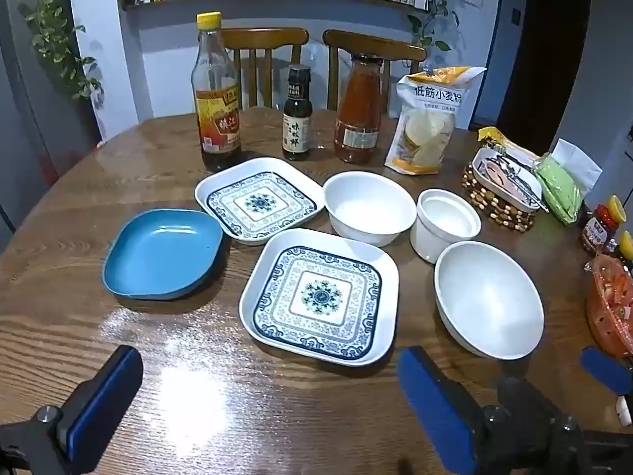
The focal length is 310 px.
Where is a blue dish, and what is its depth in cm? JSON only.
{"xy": [163, 253], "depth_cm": 34.2}
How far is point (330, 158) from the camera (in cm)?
48.9
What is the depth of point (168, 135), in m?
0.554
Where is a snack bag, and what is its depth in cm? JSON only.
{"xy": [432, 95], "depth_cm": 37.8}
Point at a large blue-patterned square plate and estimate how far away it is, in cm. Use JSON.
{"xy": [318, 296], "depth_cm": 30.8}
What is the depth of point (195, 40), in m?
1.094
